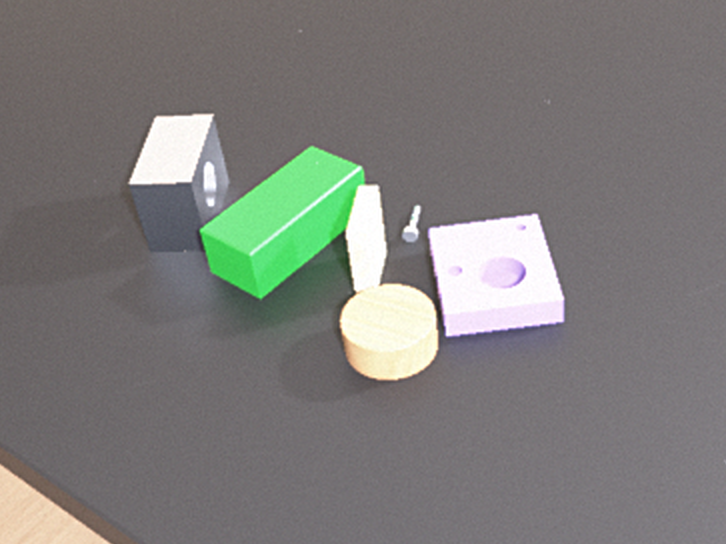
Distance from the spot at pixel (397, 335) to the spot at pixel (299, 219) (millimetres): 109
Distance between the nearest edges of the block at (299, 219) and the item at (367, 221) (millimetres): 26
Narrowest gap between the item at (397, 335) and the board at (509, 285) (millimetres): 6
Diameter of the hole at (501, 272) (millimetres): 28
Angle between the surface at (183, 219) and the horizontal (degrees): 90
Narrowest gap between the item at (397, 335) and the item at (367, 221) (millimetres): 15
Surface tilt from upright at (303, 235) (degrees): 0
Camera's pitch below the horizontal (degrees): 41
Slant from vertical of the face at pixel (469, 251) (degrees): 90
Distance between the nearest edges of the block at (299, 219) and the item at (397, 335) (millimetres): 63
